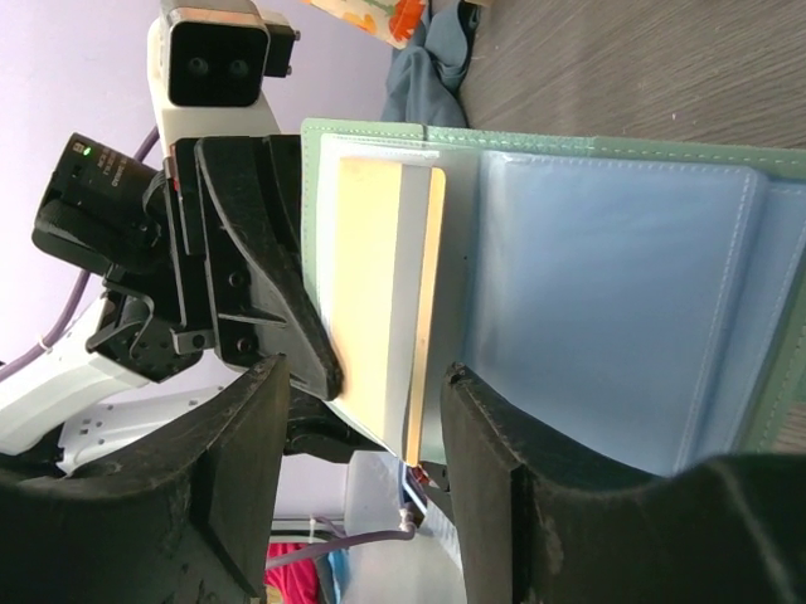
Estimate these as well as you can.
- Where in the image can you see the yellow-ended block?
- not in view
